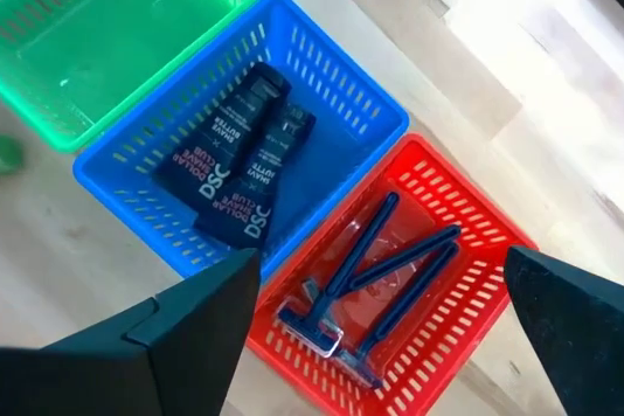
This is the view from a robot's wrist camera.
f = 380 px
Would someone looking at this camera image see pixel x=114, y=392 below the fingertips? yes
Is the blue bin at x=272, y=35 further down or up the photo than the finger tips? up
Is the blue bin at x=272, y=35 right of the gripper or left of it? left
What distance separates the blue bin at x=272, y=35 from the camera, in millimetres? approx. 245 mm
